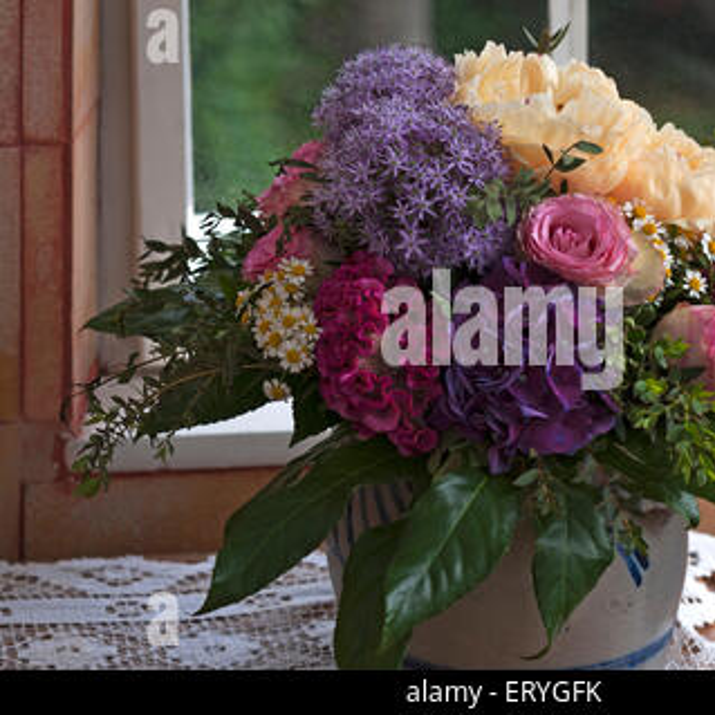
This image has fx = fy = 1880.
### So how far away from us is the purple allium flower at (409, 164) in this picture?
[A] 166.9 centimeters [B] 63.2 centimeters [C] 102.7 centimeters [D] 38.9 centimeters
[C] 102.7 centimeters

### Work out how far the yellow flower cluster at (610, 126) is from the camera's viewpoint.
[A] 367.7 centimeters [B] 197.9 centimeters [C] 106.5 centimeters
[C] 106.5 centimeters

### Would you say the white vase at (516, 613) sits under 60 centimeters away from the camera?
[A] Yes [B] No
[B] No

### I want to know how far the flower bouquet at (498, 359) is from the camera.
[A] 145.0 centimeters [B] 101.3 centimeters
[B] 101.3 centimeters

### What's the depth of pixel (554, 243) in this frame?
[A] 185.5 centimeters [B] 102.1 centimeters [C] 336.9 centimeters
[B] 102.1 centimeters

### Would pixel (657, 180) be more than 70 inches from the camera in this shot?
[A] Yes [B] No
[B] No

